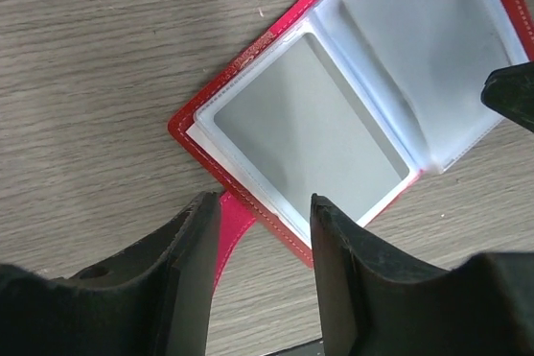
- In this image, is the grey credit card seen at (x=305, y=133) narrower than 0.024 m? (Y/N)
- N
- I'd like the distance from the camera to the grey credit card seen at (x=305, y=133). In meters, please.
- 0.166 m
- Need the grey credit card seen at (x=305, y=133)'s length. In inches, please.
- 3.3 in
